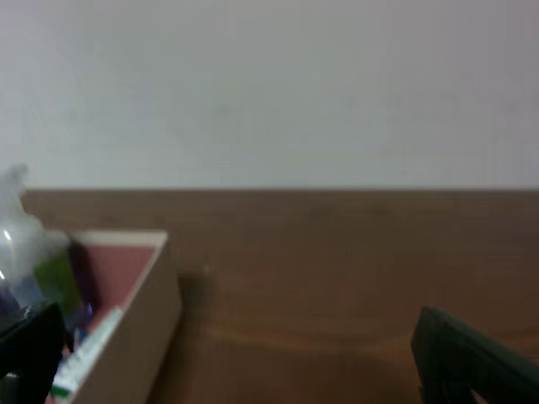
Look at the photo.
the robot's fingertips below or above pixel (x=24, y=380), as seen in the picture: Above.
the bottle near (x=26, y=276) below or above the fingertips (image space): Above.
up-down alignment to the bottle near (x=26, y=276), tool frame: Down 4.2 in.
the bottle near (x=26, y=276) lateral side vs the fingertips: Left.
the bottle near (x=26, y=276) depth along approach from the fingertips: 6.6 in.
